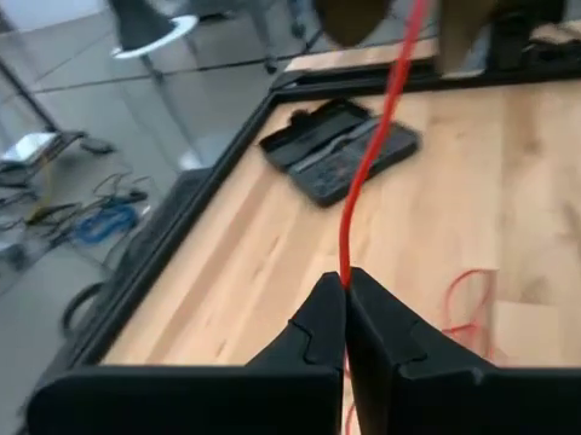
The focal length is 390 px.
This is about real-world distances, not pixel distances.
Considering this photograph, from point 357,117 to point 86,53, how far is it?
15.376 feet

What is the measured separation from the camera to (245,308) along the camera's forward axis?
39.9 cm

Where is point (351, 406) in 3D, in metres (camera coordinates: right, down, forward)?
(0.047, 0.145, 0.296)

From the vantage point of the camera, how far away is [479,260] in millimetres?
352

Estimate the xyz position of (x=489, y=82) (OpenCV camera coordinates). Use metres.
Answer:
(0.278, -0.188, 0.532)

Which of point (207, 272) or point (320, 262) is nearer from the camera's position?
point (320, 262)

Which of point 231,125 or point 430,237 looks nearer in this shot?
point 430,237

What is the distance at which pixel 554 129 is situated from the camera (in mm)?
438

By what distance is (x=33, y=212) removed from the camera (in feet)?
7.649

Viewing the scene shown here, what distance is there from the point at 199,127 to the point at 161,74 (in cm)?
125.1

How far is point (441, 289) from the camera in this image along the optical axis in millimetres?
345

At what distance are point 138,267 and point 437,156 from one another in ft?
1.246

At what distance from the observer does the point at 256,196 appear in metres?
0.525

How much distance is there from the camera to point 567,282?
312mm

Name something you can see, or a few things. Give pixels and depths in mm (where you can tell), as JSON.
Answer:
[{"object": "flat black case", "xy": [337, 134], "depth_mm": 538}, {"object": "red wire", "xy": [343, 268]}]

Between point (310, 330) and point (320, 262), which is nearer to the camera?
point (310, 330)

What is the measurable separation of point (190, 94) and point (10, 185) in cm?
126.4

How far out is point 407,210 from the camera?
423mm
